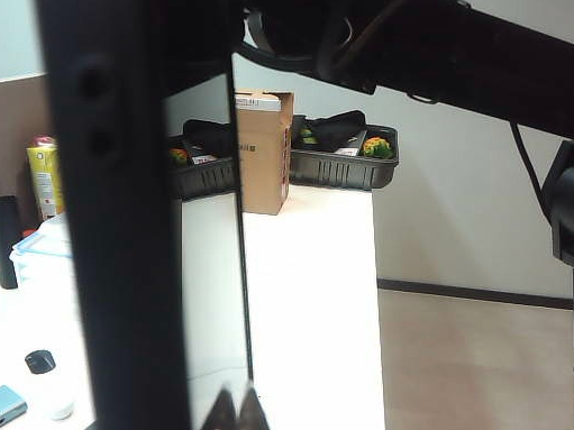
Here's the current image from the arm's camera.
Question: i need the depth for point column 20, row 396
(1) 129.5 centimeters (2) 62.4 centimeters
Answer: 2

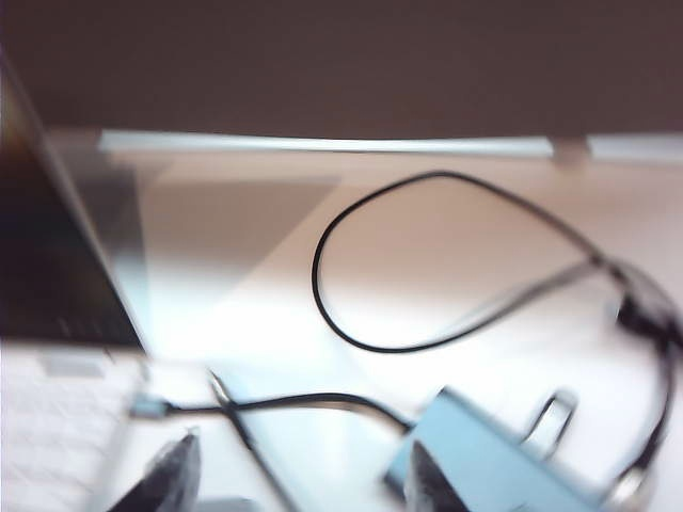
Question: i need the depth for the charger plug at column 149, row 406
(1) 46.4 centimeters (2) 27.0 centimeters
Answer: 2

